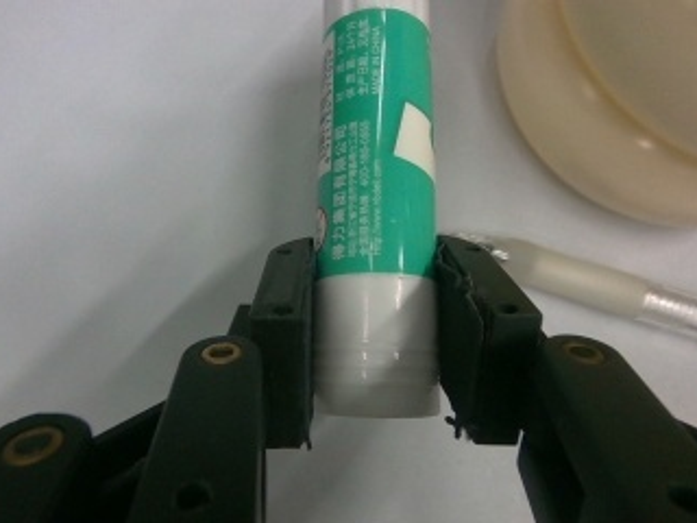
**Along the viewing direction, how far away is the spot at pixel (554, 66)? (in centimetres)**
The camera is 11.9 centimetres from the spot at pixel (554, 66).

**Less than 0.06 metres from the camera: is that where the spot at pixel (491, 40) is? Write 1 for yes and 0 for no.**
0

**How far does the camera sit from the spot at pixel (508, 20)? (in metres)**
The spot at pixel (508, 20) sits about 0.134 metres away.

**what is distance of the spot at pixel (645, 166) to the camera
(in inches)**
Its depth is about 4.6 inches.

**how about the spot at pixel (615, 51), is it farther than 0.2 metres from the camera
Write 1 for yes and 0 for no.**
0

